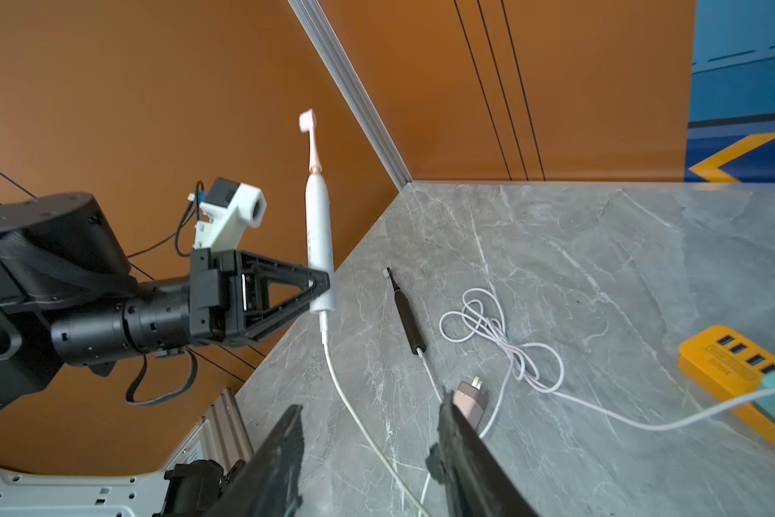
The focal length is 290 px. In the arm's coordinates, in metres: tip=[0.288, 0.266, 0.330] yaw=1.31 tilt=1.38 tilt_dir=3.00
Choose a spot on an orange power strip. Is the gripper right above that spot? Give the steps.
Orange power strip: at (714, 359)
Spot straight below the gripper: below the image
Gap right in the image ≈ 0.193 m
Gap up in the image ≈ 0.113 m
Image right, in the arm's axes = (cos(yaw), sin(yaw)) = (cos(1.31), sin(1.31)) = (0.258, 0.966)
Image up, in the arm's axes = (-sin(yaw), cos(yaw)) = (-0.966, 0.258)
Move = gap right · image right + gap up · image up = 0.193 · (0.258, 0.966) + 0.113 · (-0.966, 0.258) = (-0.059, 0.216) m
Target = tip + move = (0.288, 0.266) + (-0.059, 0.216) = (0.229, 0.482) m
Distance to move = √((-0.059)² + 0.216²) = 0.224 m
Lined up (within 0.02 m)? 0.224 ≥ 0.02, so no
